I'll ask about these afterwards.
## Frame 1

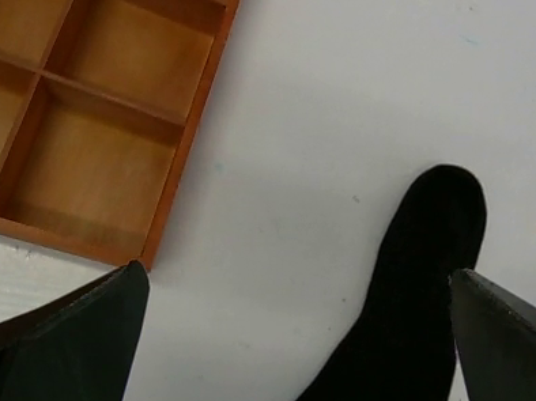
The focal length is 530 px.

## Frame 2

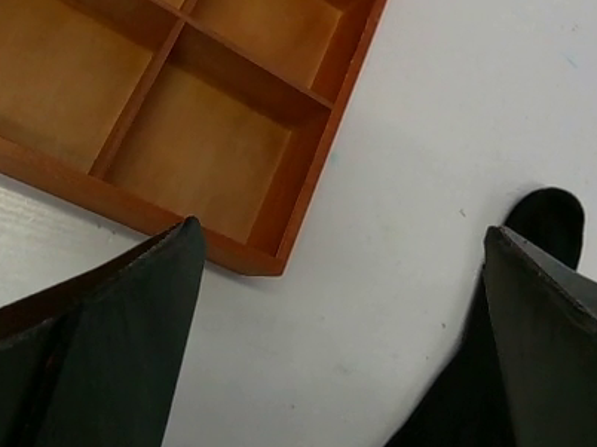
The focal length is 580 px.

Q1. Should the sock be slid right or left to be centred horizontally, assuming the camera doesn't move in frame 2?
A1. Left.

